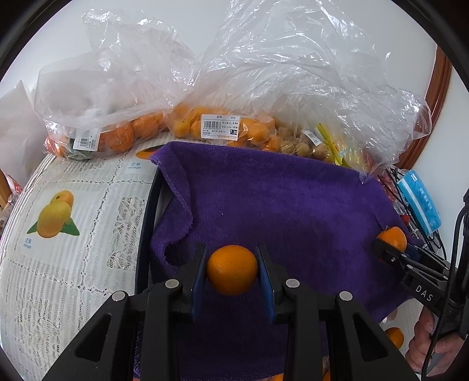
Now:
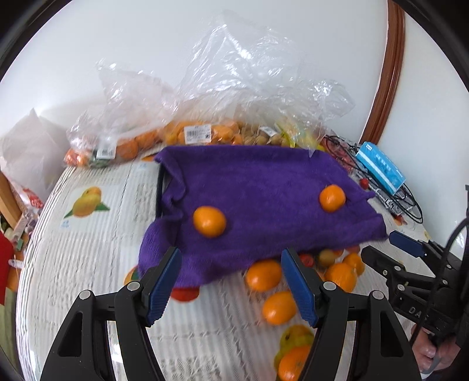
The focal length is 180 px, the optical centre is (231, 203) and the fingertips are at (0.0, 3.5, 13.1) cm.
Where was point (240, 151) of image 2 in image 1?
[279, 162]
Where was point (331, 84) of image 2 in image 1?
[418, 101]
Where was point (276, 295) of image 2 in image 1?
out of view
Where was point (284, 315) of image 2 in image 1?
out of view
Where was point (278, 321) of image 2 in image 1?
out of view
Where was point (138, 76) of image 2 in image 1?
[139, 29]
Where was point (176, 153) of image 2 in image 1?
[185, 154]
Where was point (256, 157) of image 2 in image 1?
[299, 174]
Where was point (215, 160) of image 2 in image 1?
[242, 171]
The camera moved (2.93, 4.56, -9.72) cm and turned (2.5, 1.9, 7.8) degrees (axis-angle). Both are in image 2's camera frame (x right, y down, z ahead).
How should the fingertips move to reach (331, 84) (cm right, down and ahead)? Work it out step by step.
Match in image 1: (418, 101)
Lens distortion: too large to triangulate
Estimated depth ~ 18.9 cm
Right of the camera ~ 14.6 cm
Down from the camera ~ -17.2 cm
From the fingertips = (right, down, depth) - fingertips = (14.6, -17.2, 18.9) - (0.0, 3.5, 13.1) = (14.6, -20.7, 5.8) cm
Between the fingers? no
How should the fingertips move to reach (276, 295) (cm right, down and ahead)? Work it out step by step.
Match in image 1: out of view, so can't triangulate
Estimated depth ~ 14.6 cm
Right of the camera ~ 4.2 cm
Down from the camera ~ 8.4 cm
From the fingertips = (right, down, depth) - fingertips = (4.2, 8.4, 14.6) - (0.0, 3.5, 13.1) = (4.2, 4.9, 1.5) cm
Between the fingers? no
